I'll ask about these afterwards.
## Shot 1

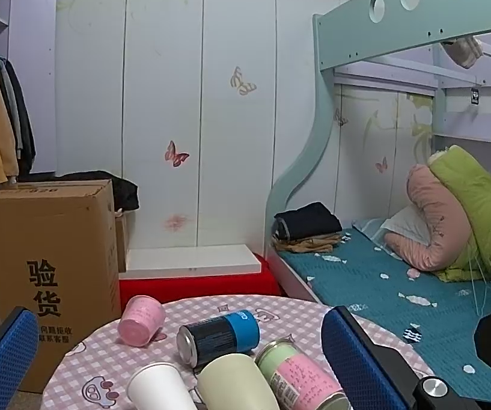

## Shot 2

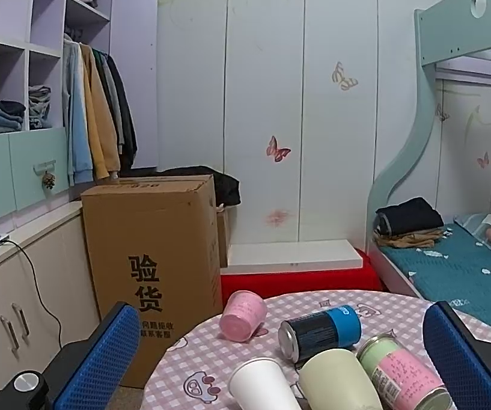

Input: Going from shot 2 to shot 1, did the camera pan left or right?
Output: Right.
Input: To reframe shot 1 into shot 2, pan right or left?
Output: Left.
